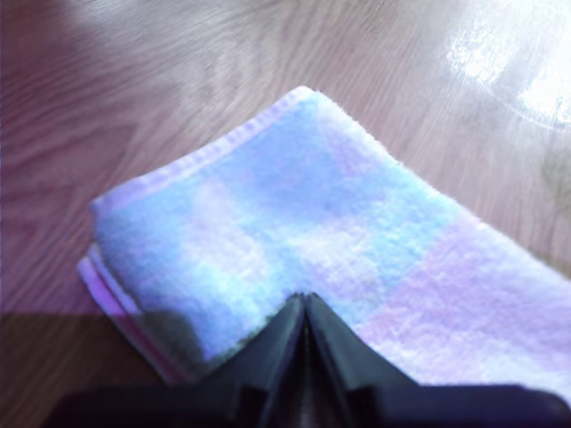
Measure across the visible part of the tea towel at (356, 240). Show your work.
Physical span: about 17.0 cm
Opposite edges: (94, 225), (526, 251)
Span in pixels = sqrt((526 - 94)^2 + (251 - 225)^2) = 433 px
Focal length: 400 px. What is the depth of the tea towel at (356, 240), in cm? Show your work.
Distance from the camera = focal length * physical span / span in pixels = 400 * 17.0 / 433 = 15.7 cm
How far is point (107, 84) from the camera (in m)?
0.181
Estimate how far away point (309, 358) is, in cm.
11.9
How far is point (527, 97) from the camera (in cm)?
27.2
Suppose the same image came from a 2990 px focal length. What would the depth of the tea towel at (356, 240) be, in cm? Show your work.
Distance from the camera = focal length * physical span / span in pixels = 2990 * 17.0 / 433 = 117.4 cm
